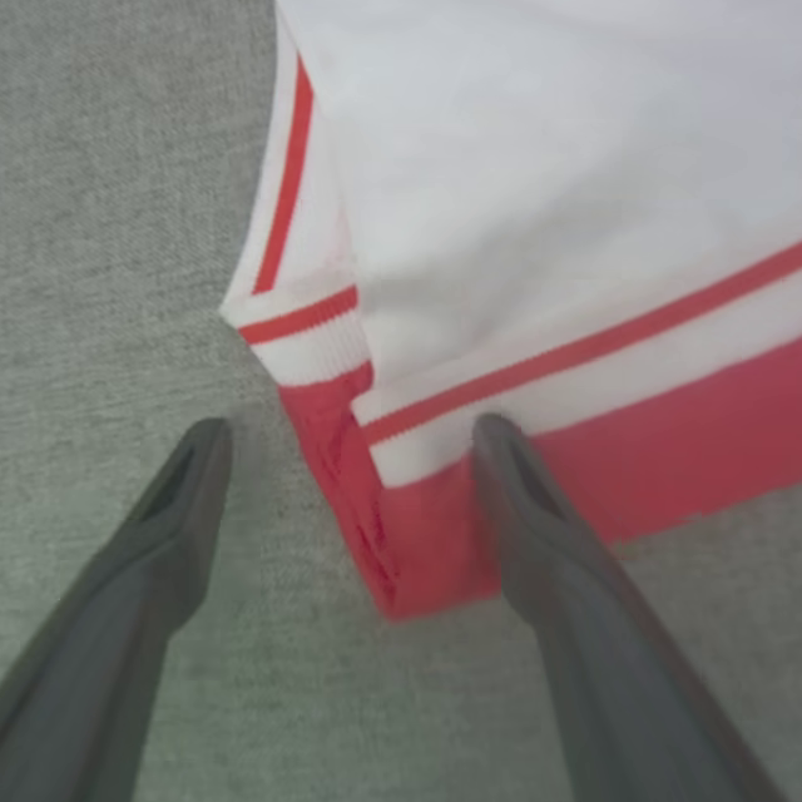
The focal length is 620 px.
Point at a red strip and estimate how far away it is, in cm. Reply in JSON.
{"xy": [306, 92], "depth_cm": 11.6}
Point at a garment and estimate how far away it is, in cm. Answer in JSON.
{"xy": [717, 211], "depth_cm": 10.0}
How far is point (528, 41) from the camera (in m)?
0.11
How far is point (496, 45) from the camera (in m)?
0.11
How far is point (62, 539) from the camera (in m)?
0.12
